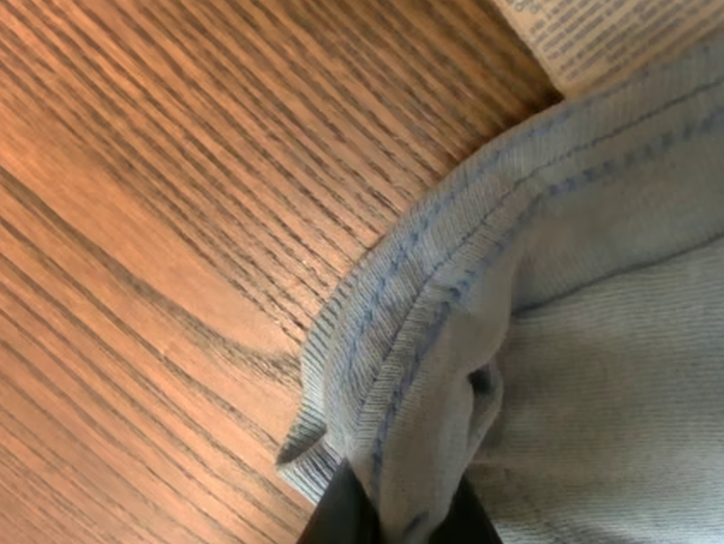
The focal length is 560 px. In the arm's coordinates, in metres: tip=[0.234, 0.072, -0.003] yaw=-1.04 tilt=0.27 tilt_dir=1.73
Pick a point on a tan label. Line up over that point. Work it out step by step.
Tan label: pixel (604, 23)
Where the gripper would land: (409, 453)
Offset right in the image ~ 0.025 m
Offset up in the image ~ 0.071 m
Image right, in the arm's axes = (cos(yaw), sin(yaw)) = (cos(-1.04), sin(-1.04)) = (0.506, -0.862)
Image up, in the arm's axes = (-sin(yaw), cos(yaw)) = (0.862, 0.506)
Move = offset right * image right + offset up * image up = 0.025 * (0.506, -0.862) + 0.071 * (0.862, 0.506) = (0.074, 0.014) m
New position = tip + move = (0.234, 0.072) + (0.074, 0.014) = (0.308, 0.086) m
Distance to move = sqrt(0.074**2 + 0.014**2) = 0.075 m
Lined up already (within 0.02 m)? 0.075 >= 0.02, so no
